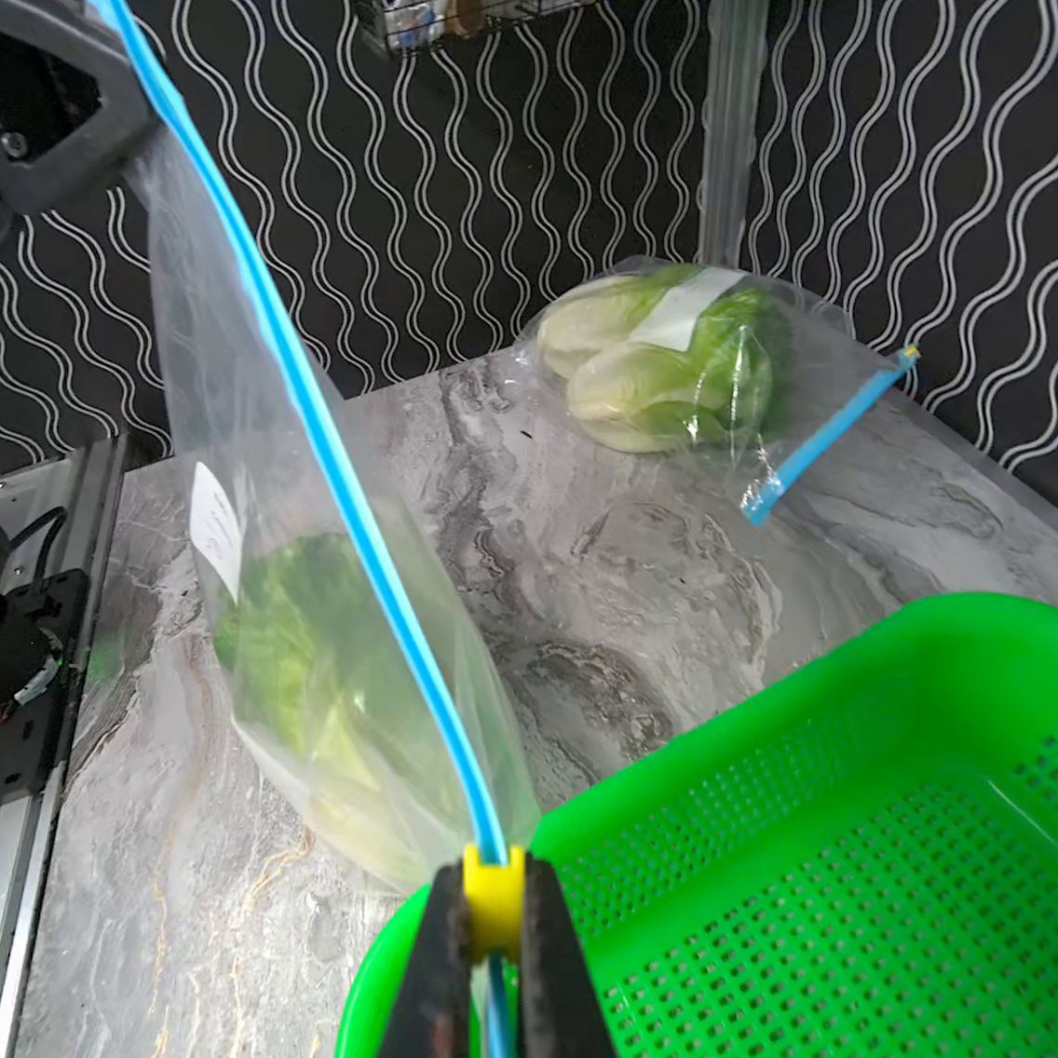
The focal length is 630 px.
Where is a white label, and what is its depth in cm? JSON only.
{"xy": [668, 328], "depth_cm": 48.2}
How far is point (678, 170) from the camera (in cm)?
72.6
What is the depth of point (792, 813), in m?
0.329
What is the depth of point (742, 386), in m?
0.439
